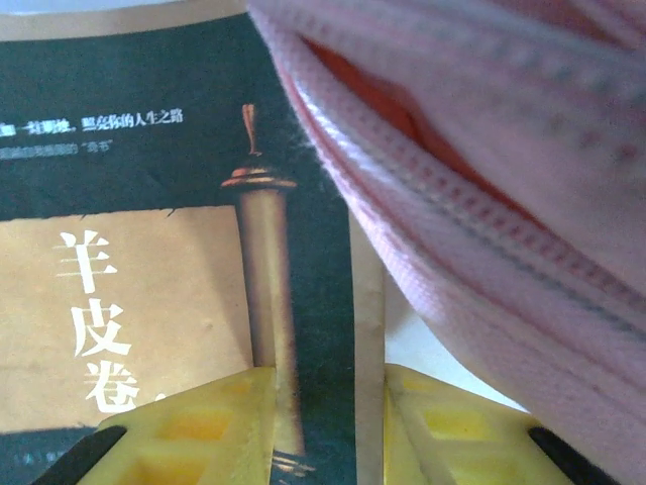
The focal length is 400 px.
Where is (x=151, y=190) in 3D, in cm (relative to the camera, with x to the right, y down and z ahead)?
(-3.7, -1.1, 8.6)

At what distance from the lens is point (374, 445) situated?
0.313 ft

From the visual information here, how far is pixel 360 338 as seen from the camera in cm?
9.2

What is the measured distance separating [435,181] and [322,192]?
2.9 cm

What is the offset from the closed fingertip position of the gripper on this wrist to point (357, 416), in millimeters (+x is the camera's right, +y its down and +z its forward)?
(7, 8, 0)

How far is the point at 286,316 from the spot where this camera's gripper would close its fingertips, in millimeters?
19

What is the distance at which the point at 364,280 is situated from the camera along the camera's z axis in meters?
0.089

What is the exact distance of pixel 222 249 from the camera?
8.9 cm

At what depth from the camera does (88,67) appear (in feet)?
0.268

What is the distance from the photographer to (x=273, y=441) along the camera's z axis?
0.088 meters

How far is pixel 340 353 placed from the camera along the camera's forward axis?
92 mm

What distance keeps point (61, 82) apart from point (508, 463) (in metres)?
0.108

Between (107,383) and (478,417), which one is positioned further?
(107,383)

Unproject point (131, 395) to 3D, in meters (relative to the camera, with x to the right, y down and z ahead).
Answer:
(-0.047, 0.038, 0.098)

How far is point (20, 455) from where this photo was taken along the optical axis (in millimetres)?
103

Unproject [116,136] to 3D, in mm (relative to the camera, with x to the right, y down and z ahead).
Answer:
(-44, -23, 84)

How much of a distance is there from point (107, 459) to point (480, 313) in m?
0.060

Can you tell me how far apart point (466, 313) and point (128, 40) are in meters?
0.084

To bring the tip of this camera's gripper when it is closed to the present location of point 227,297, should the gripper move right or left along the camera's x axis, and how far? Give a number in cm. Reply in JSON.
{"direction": "left", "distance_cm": 2.3}

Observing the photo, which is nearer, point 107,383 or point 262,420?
point 262,420

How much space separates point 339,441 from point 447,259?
0.189 feet

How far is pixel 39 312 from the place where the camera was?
0.094m

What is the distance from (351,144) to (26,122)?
0.071 m

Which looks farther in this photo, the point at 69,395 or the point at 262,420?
the point at 69,395
